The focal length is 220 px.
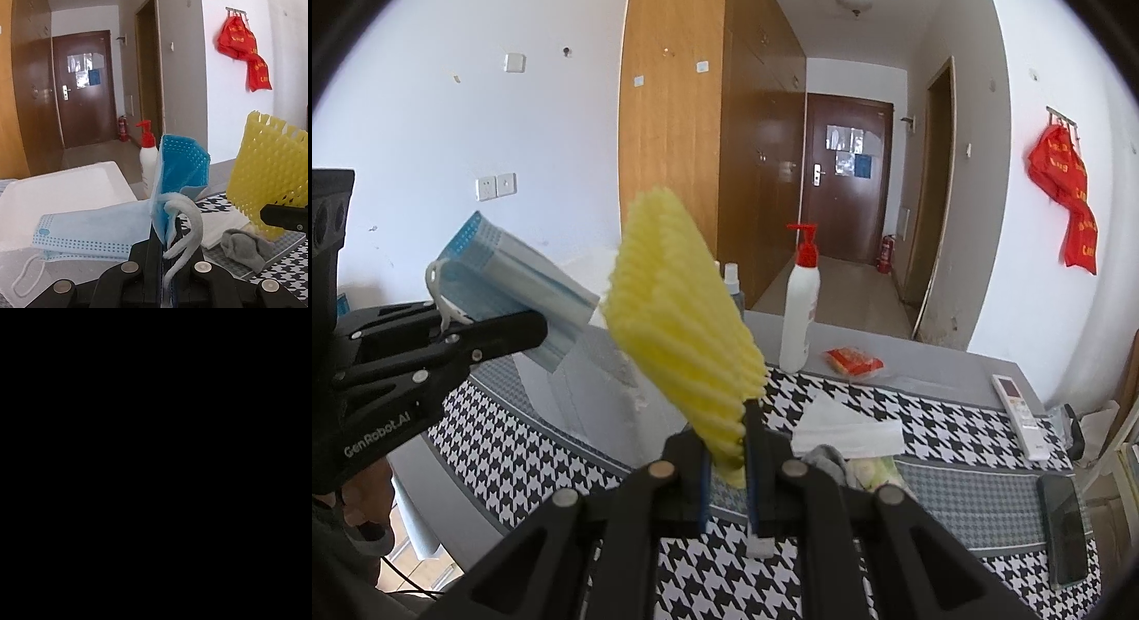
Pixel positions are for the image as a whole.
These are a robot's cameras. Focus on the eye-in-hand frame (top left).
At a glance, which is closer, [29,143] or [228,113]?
[29,143]

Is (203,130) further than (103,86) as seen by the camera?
No

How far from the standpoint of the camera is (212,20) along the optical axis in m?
1.296

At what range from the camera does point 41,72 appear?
7.048 feet

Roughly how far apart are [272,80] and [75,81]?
3.062m

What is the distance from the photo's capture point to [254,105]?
1.618 m

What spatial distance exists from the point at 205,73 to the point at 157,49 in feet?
2.942

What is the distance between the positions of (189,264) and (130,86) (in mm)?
3399

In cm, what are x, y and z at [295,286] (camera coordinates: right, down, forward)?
(21.0, 19.5, 23.0)

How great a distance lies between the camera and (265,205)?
157mm

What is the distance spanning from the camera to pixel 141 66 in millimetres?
2698

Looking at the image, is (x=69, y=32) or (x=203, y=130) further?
(x=69, y=32)

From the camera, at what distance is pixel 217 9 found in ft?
4.189

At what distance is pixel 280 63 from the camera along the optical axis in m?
1.592

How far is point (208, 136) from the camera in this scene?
1551 millimetres

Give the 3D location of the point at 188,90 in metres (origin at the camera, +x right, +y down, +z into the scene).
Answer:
(0.273, -0.510, 1.692)

